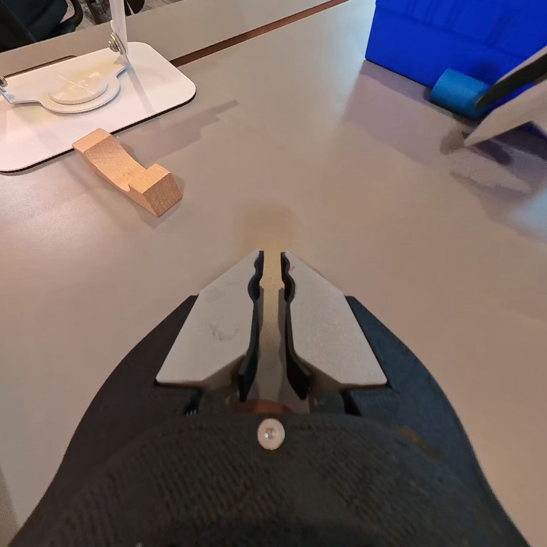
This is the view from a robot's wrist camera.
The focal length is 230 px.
How far off is point (x=384, y=124) from whoever took this picture?
26.1 centimetres
Can you tell me which is farther away, point (x=269, y=356) or point (x=180, y=227)?
Point (x=180, y=227)
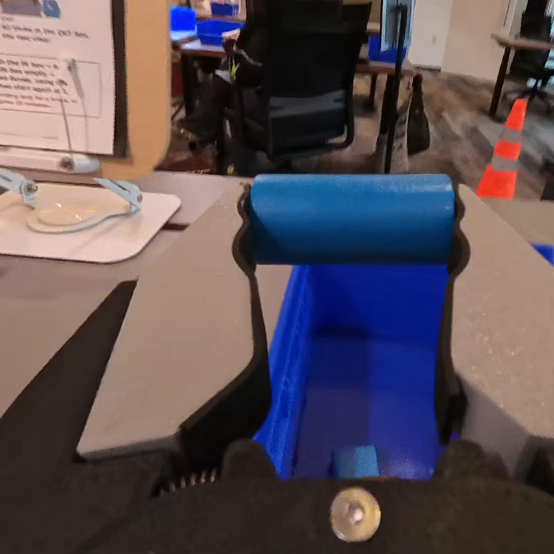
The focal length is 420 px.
How far off is point (x=442, y=203) from whoever took this picture?
11.4 centimetres
Can you tell me which is farther away, point (x=257, y=189) or point (x=543, y=44)?
Point (x=543, y=44)
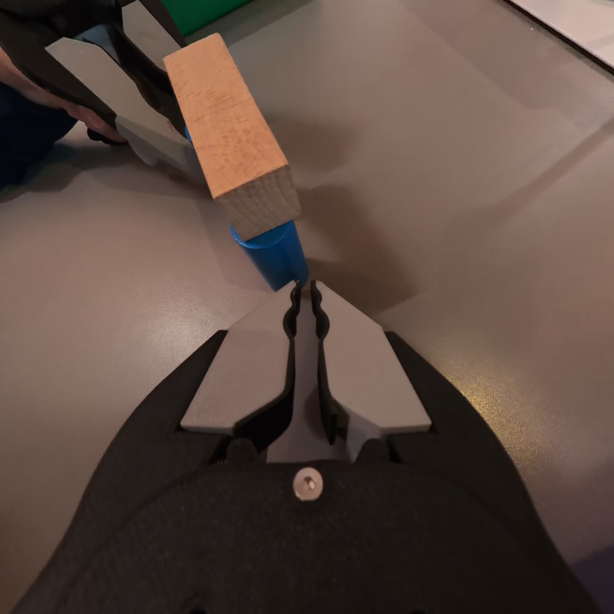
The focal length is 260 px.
How far off is point (x=578, y=377) from whoever took this picture?
13.3 centimetres
Can you tell me which is farther away, point (x=298, y=163) or point (x=287, y=343)?
Point (x=298, y=163)
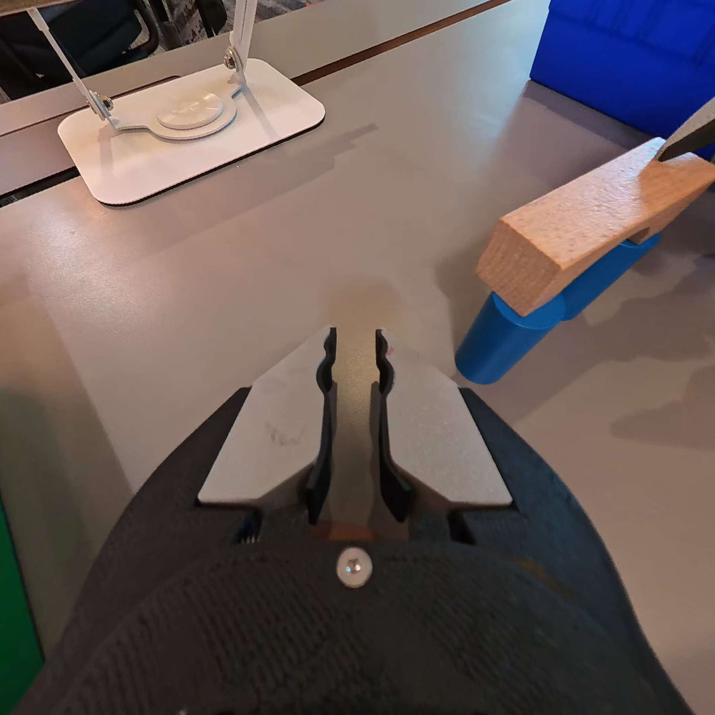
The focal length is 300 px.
How far off is point (x=65, y=267) from whoever took this picture?
21.9 centimetres
Can you tell me which is farther away, point (x=555, y=97) or point (x=618, y=180)?
Point (x=555, y=97)
